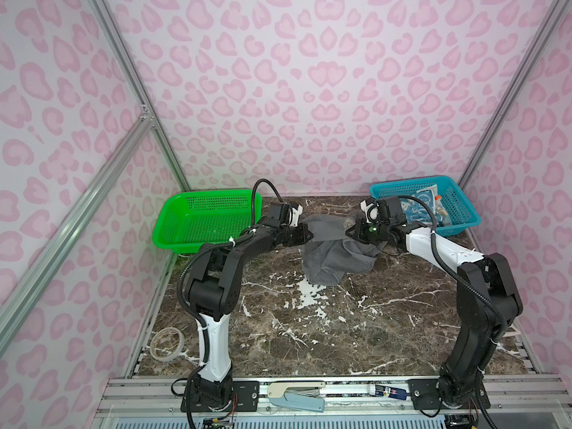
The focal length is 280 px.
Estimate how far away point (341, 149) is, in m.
1.096
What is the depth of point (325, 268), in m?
0.957
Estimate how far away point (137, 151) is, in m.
0.946
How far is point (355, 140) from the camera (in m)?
1.070
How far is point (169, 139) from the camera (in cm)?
105.3
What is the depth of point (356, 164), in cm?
115.1
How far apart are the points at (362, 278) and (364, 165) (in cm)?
46.5
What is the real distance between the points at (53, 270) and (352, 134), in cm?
93.1
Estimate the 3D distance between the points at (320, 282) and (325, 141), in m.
0.524
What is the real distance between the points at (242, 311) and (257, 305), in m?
0.050
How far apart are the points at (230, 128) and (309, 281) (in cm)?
61.6
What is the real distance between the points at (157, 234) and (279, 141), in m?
0.556
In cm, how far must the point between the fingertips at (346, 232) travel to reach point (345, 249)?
6.3
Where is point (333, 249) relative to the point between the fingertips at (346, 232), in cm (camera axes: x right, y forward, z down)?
-4.1, 3.9, 6.2
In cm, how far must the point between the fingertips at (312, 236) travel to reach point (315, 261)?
9.2
